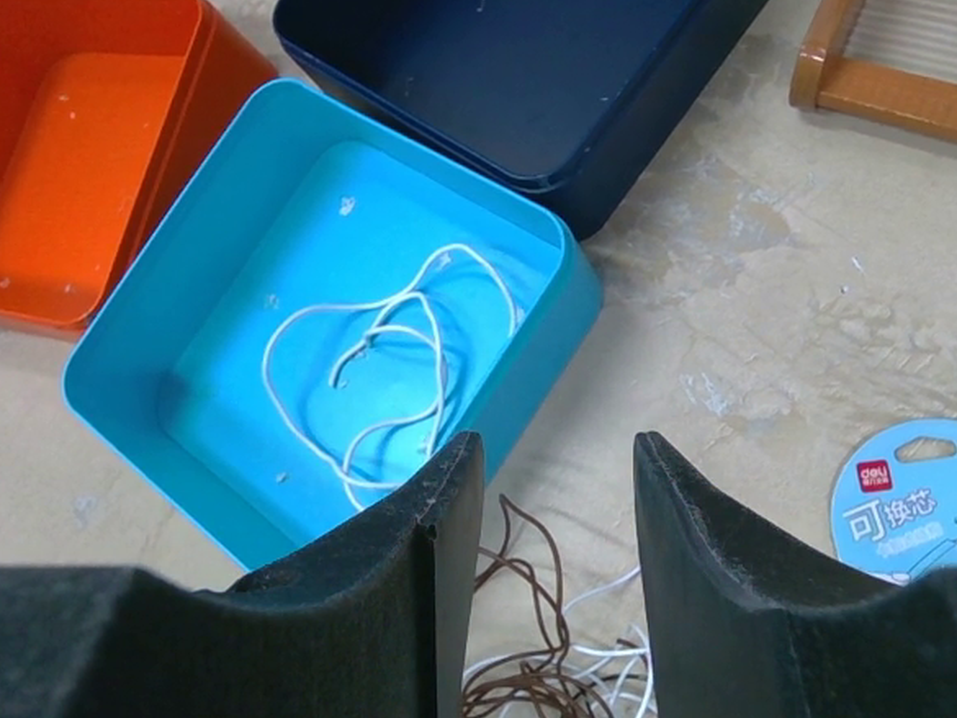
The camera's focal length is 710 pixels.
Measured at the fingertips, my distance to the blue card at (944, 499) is 8 inches.
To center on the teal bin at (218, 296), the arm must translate left.
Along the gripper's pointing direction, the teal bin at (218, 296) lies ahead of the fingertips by 7 inches.
